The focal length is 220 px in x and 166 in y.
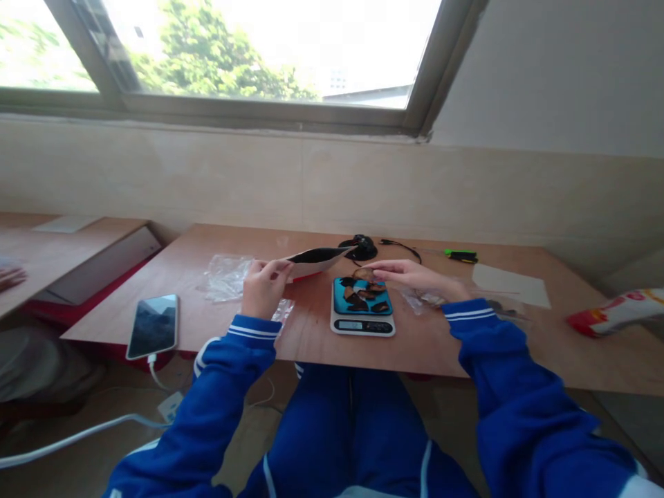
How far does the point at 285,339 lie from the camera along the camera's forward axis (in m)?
0.435

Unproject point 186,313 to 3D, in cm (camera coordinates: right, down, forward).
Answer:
(-32.0, 18.9, 46.9)

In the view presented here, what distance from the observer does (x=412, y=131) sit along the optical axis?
0.530m

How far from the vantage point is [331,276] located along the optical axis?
1.973 feet

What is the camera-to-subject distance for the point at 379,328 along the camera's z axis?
1.521 ft

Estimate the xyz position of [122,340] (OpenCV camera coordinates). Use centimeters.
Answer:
(-39.7, 23.2, 39.9)

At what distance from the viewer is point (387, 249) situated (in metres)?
0.730

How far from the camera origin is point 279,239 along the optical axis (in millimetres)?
726

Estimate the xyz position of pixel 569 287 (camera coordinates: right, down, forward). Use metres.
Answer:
(0.633, 0.138, 0.618)

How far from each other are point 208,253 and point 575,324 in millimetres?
908

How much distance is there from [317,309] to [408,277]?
248 mm

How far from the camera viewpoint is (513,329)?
284mm

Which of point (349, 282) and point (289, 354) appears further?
point (349, 282)

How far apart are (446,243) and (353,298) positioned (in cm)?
47.1

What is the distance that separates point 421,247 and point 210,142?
2.415ft

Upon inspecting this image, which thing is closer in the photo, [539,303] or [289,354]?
[289,354]

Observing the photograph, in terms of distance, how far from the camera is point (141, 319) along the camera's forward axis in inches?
17.15

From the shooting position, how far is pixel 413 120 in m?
0.515

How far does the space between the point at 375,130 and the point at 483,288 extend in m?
0.595

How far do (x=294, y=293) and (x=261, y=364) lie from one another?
0.840ft
